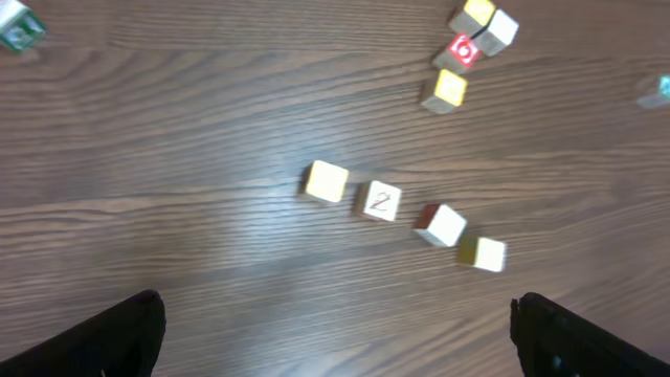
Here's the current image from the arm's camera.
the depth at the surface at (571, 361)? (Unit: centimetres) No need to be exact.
7 centimetres
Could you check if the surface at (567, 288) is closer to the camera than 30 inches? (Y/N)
Y
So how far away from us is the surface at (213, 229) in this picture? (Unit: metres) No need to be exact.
0.29 metres
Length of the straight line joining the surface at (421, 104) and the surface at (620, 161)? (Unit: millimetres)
299 millimetres
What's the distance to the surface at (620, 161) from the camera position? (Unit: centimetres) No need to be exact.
44 centimetres
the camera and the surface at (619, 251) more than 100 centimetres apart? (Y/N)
N
